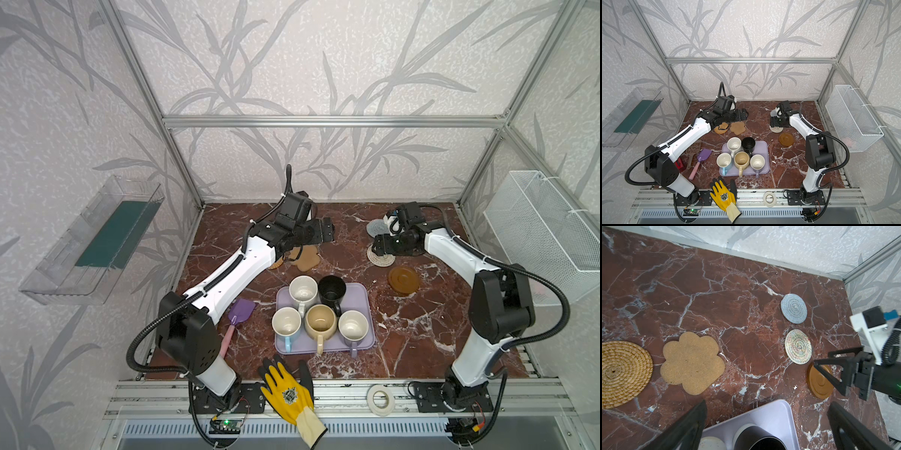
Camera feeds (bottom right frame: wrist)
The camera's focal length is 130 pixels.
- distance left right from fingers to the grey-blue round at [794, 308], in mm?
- 99 mm right
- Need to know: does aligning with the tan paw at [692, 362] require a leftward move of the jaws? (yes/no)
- Yes
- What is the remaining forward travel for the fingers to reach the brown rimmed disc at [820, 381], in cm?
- 24 cm
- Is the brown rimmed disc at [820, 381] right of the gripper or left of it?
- Right
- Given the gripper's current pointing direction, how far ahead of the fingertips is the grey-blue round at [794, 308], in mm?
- 370 mm
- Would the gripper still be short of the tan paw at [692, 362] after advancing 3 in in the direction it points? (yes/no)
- Yes
